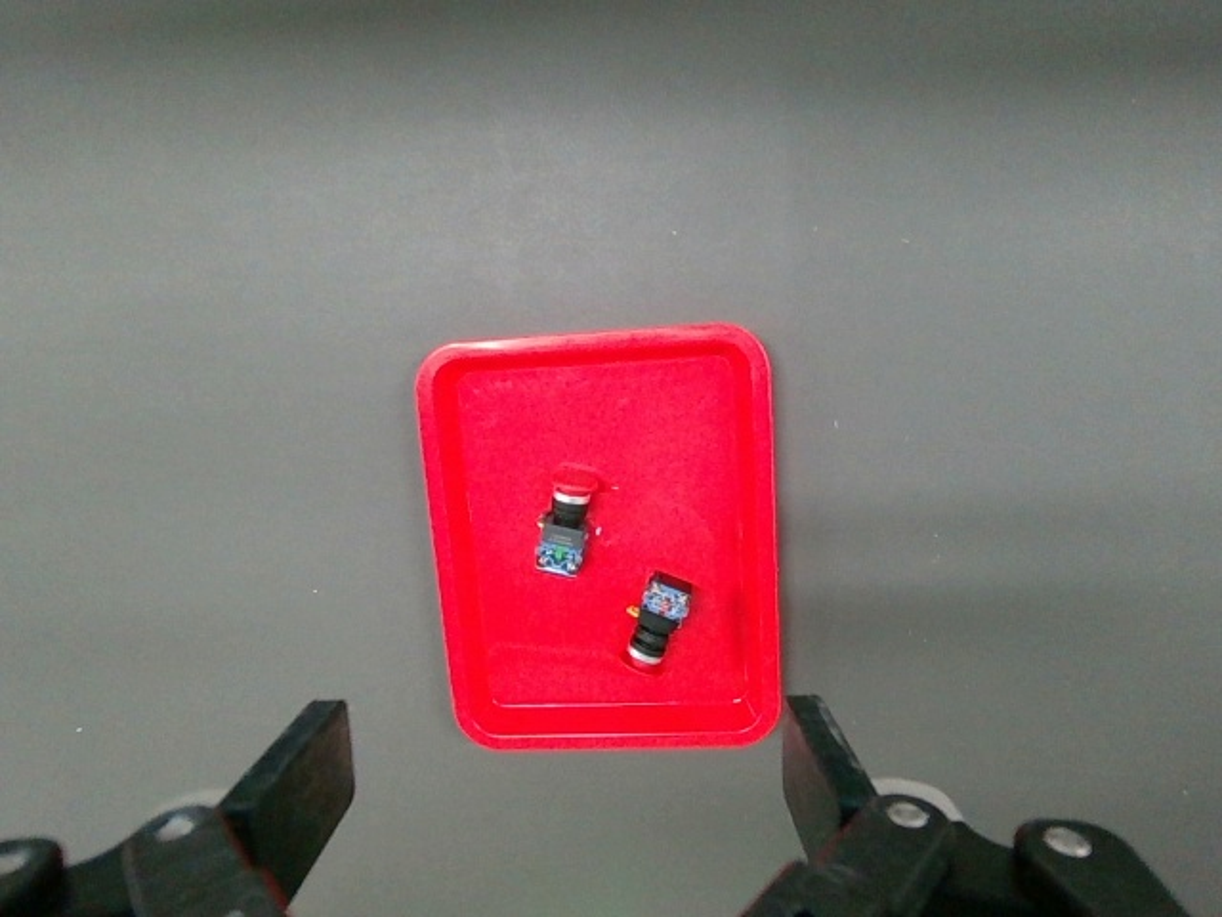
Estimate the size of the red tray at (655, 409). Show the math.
Physical size ≈ 33.3 cm
Edges: (591, 334), (610, 746)
Size in the image = sqrt((610 - 591)^2 + (746 - 334)^2) = 412 px
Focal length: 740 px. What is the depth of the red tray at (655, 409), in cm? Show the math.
Distance from the camera = focal length * physical size / size in the image = 740 * 33.3 / 412 = 59.8 cm
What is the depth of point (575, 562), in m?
0.577
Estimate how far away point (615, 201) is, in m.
0.550
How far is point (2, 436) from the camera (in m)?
0.635
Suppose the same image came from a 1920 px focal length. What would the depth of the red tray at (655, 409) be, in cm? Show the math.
Distance from the camera = focal length * physical size / size in the image = 1920 * 33.3 / 412 = 155.2 cm
